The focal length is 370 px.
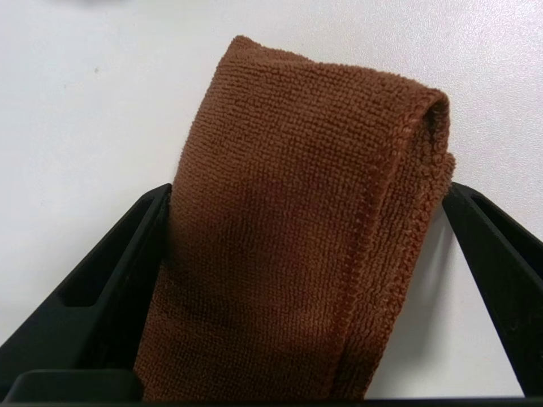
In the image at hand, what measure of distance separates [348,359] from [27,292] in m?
0.16

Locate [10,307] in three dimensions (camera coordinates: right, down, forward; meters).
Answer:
(-0.126, 0.050, 0.178)

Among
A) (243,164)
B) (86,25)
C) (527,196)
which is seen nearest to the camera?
(243,164)

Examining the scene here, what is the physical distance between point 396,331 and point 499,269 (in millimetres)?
64

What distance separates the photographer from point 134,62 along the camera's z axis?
150 mm

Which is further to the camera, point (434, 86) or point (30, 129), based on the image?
point (30, 129)

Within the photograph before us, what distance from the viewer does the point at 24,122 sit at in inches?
6.44

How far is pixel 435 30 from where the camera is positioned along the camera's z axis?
0.13 meters

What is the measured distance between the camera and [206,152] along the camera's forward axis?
0.10 metres

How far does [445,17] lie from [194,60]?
0.09m

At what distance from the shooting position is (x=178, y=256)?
108 mm

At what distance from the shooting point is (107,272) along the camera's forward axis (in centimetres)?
8.5

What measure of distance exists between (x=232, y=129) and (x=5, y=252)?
145 mm

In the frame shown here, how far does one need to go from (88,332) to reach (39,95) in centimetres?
13.5

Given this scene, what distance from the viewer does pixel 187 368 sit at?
0.368 feet

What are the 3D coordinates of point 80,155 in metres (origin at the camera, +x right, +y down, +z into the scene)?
(-0.084, -0.021, 0.160)

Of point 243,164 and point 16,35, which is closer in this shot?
point 243,164

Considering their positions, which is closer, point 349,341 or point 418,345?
point 349,341

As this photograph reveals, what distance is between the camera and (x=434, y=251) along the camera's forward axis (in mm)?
137

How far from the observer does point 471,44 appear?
0.412ft

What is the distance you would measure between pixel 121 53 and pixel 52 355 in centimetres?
12.6

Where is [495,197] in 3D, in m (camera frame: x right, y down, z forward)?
(0.082, -0.002, 0.131)

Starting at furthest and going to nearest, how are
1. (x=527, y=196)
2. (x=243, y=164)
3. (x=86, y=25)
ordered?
(x=86, y=25), (x=527, y=196), (x=243, y=164)
